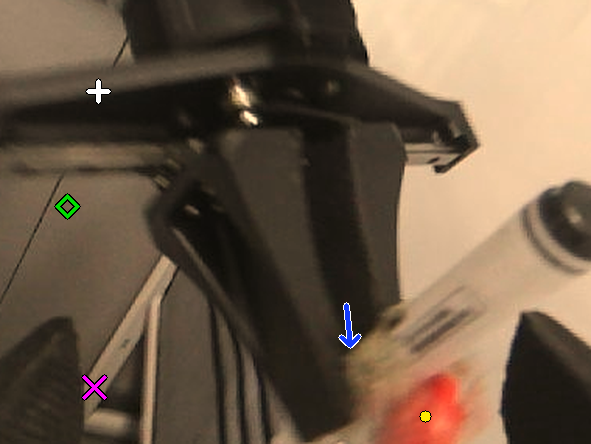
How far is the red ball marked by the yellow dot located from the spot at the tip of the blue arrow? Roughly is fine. 1 inch
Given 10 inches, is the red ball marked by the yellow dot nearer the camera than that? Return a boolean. true
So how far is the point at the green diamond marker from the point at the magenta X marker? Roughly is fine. 14 inches
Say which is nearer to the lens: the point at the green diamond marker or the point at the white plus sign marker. the point at the white plus sign marker
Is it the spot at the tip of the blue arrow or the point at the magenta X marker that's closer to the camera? the spot at the tip of the blue arrow
